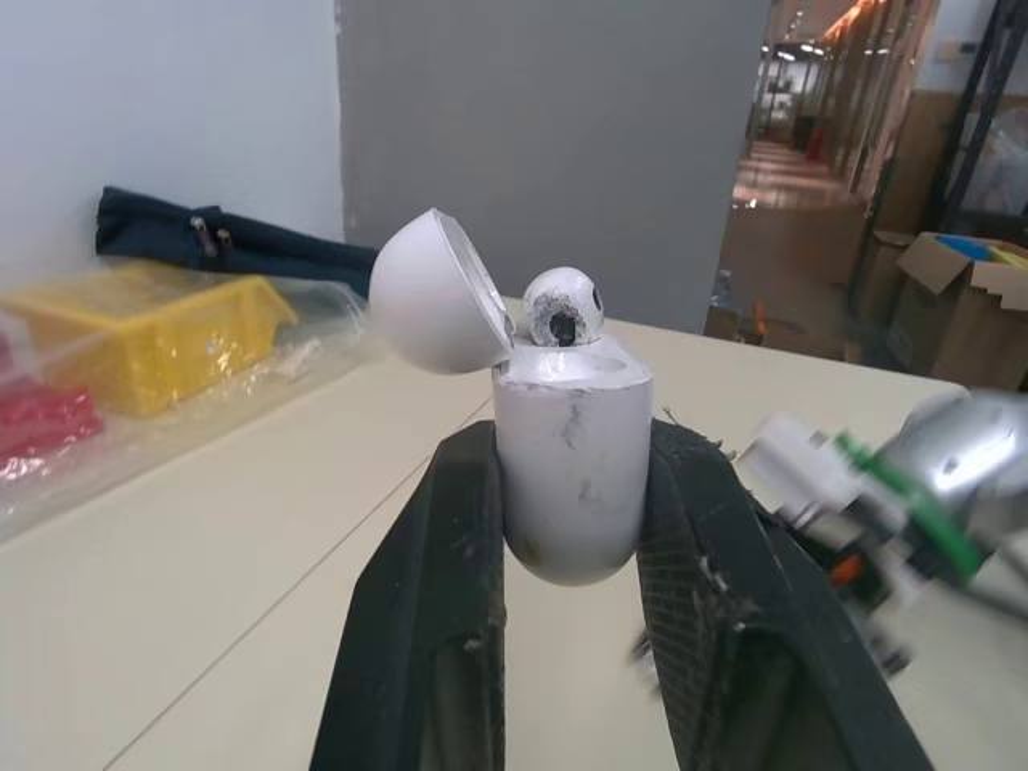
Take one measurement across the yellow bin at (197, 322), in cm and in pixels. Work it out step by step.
Actual span ≈ 19.1 cm
Edges: (42, 364), (284, 300)
Span in pixels = sqrt((284 - 42)^2 + (364 - 300)^2) = 250 px
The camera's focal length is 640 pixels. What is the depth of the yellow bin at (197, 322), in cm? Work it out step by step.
Depth = focal length * actual span / span in pixels = 640 * 19.1 / 250 = 48.9 cm
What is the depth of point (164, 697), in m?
0.25
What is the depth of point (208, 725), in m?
0.24
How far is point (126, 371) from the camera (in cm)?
43.8
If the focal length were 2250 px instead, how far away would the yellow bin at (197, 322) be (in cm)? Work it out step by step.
Depth = focal length * actual span / span in pixels = 2250 * 19.1 / 250 = 171.9 cm
